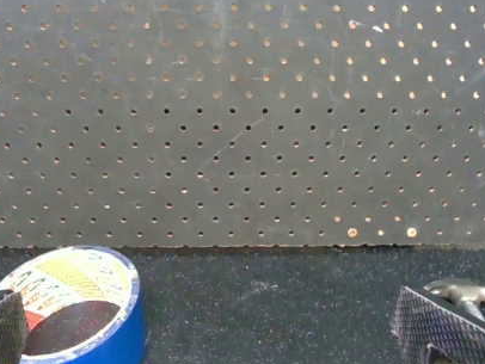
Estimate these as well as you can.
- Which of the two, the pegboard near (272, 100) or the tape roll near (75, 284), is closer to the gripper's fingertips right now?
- the tape roll
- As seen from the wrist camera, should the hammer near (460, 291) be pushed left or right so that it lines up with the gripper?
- left
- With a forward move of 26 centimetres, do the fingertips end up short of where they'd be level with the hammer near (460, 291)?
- no
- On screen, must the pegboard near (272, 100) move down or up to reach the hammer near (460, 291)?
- down
